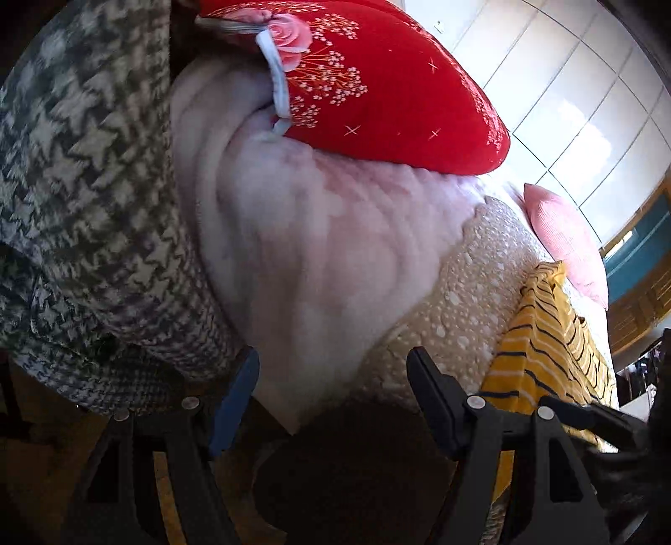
What's the depth to the point at 463,247? Tell me briefly.
The point at 463,247 is at a depth of 28.6 cm.
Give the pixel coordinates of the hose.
I can't find the hose in this picture.
Point to a pale pink blanket.
302,252
Any idea how far the point at 318,264 is from the point at 515,352? Answer in a sentence.
As the crow flies, the point at 318,264 to the point at 515,352 is 18.7 cm.
How far is the red flowered pillow at 378,84 from where the picture was taken? Answer in a sentence.
The red flowered pillow at 378,84 is at a depth of 18.5 cm.
